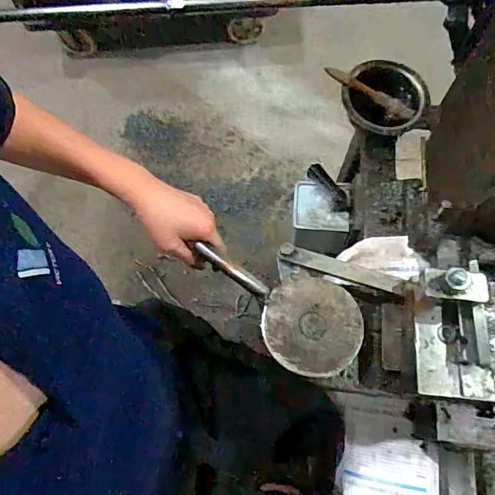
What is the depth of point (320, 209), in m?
0.737
